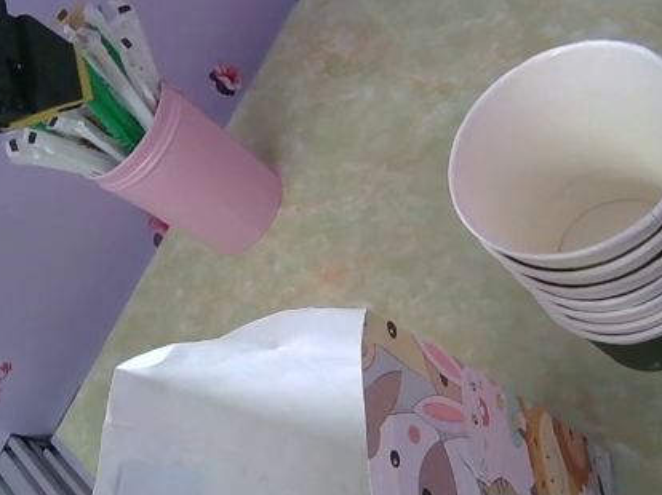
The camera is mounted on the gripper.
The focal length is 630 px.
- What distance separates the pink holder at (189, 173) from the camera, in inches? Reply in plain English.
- Relative to the camera, the pink holder at (189, 173) sits at a depth of 21.1 in.
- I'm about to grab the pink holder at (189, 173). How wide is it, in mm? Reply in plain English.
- Side to side, the width of the pink holder at (189, 173) is about 100 mm.
